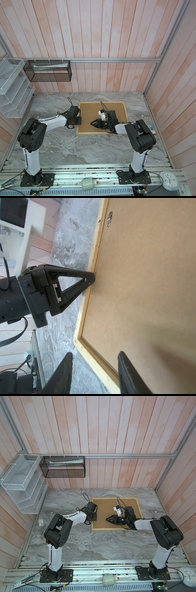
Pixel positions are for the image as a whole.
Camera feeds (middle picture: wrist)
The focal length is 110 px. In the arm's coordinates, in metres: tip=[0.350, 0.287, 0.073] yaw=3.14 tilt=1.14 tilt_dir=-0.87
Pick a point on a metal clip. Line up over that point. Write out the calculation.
Metal clip: pixel (109, 219)
Going straight down, the gripper lands at: (131, 351)
Gap right in the image: about -0.015 m
Gap up in the image: about 0.192 m
Image right, in the arm's axes = (cos(yaw), sin(yaw)) = (cos(3.14), sin(3.14)) = (-1.000, 0.002)
Image up, in the arm's axes = (-sin(yaw), cos(yaw)) = (-0.002, -1.000)
Move = gap right * image right + gap up * image up = -0.015 * (-1.000, 0.002) + 0.192 * (-0.002, -1.000) = (0.015, -0.192) m
New position = tip + move = (0.350, 0.287) + (0.015, -0.192) = (0.365, 0.095) m
Length of the move = sqrt(0.015^2 + (-0.192)^2) = 0.193 m
Lined up already (within 0.02 m)? 0.193 >= 0.02, so no
